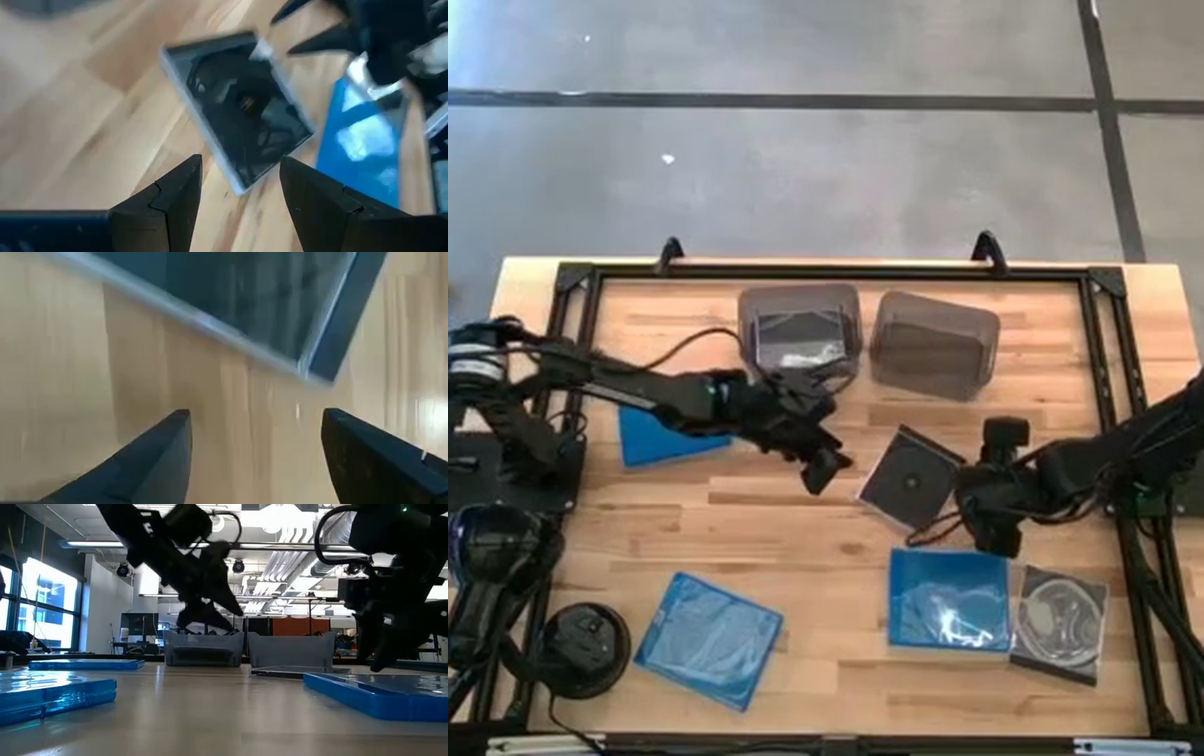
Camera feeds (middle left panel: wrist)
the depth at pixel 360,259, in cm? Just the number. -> 13.4
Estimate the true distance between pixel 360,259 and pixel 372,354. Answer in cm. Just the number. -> 3.7
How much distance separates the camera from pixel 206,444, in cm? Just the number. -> 12.4
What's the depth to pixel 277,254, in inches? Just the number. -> 4.8
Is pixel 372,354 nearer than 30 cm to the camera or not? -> Yes.
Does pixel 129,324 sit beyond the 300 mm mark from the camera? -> No.
